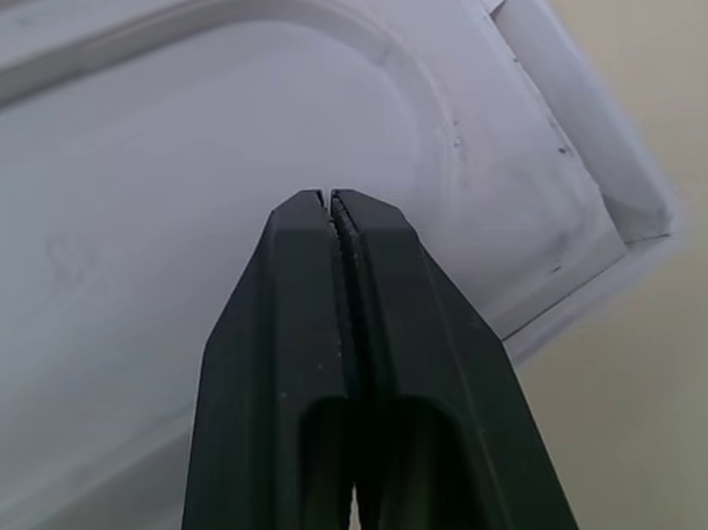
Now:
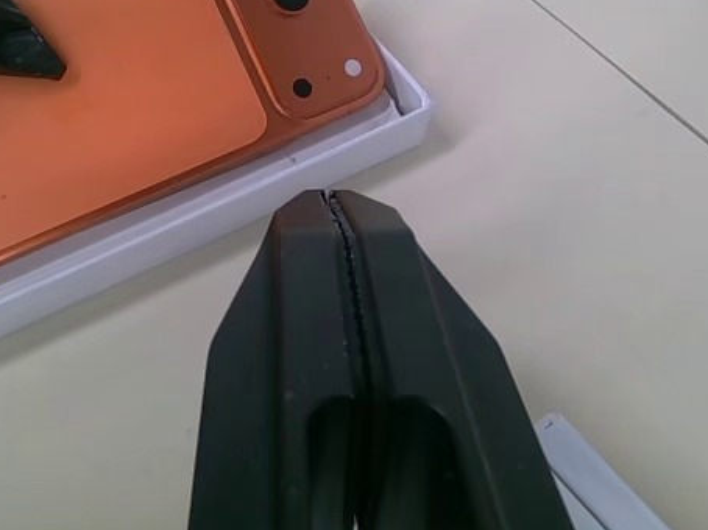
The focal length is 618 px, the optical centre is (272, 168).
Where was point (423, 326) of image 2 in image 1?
on the gripper
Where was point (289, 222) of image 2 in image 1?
on the gripper
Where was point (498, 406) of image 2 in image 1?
on the gripper
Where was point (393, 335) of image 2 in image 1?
on the gripper
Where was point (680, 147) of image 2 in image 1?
out of view
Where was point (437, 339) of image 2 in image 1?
on the gripper
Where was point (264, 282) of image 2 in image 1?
on the gripper
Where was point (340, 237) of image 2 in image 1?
on the gripper
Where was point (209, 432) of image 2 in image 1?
on the gripper
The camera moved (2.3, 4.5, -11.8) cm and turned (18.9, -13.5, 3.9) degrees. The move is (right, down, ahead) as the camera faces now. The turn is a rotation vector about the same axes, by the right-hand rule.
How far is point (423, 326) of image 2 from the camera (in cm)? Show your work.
Same point in image 1: it moves with the camera, so can't triangulate
Estimated depth ≈ 6.4 cm
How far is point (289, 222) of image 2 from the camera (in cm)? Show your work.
Same point in image 1: it moves with the camera, so can't triangulate
Estimated depth ≈ 7.9 cm
